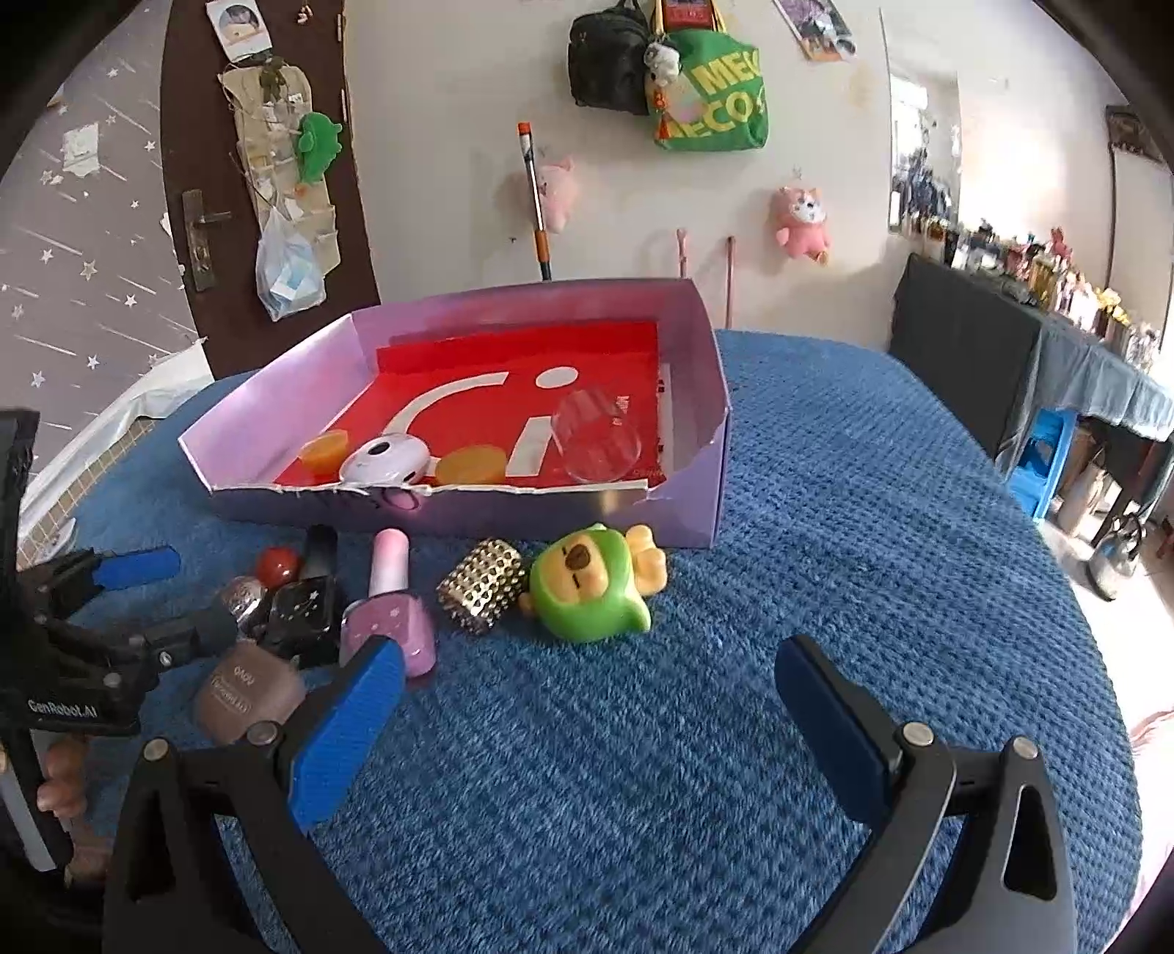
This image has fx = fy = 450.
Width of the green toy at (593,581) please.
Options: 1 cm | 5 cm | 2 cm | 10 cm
5 cm
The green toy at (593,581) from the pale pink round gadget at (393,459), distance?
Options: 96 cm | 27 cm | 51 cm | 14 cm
14 cm
